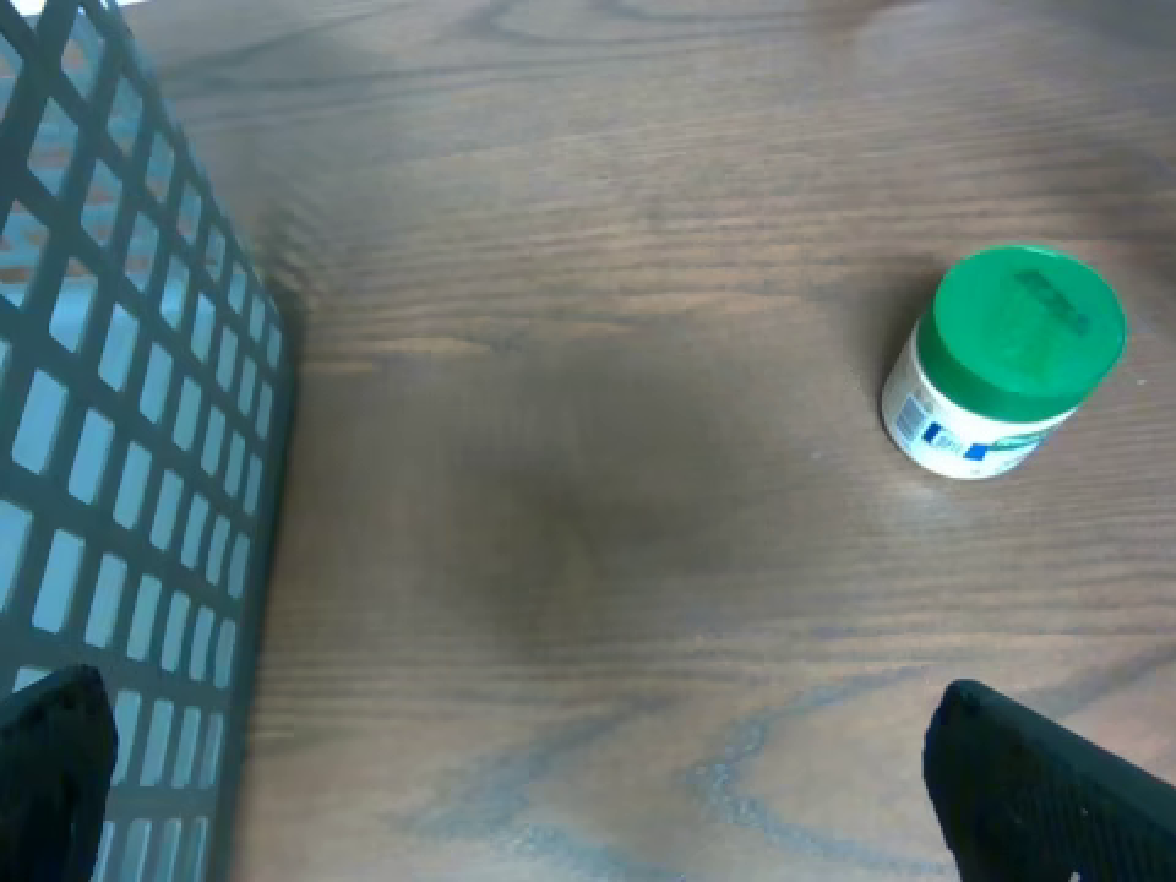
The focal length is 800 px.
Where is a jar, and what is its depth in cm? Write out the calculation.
Pixel: (1015, 341)
Edges: (912, 459), (1078, 263)
Apparent size = sqrt((1078 - 912)^2 + (459 - 263)^2) = 257 px
True size ≈ 9.9 cm
Depth = focal length * true size / apparent size = 800 * 9.9 / 257 = 30.8 cm
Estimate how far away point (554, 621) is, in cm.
35.4
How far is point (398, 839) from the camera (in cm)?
32.5
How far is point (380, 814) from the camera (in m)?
0.330
